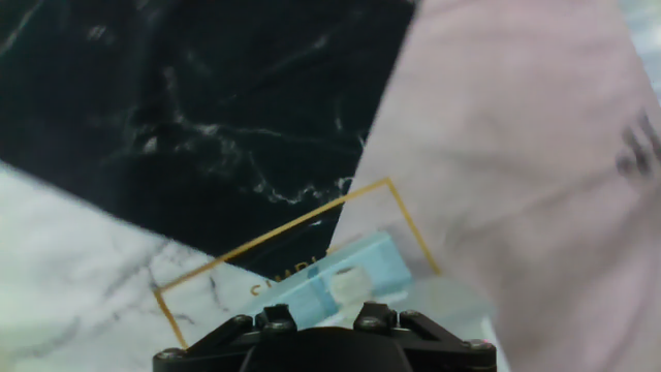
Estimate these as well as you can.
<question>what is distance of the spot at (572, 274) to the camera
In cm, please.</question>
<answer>48.6 cm.</answer>
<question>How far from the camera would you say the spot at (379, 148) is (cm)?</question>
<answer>46.9 cm.</answer>
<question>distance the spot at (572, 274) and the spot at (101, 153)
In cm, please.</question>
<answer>48.7 cm.</answer>
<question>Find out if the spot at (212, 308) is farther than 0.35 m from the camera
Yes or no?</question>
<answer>Yes.</answer>
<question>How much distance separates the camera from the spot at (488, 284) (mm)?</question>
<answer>480 mm.</answer>
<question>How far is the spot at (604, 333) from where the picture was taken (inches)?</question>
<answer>19.3 in.</answer>
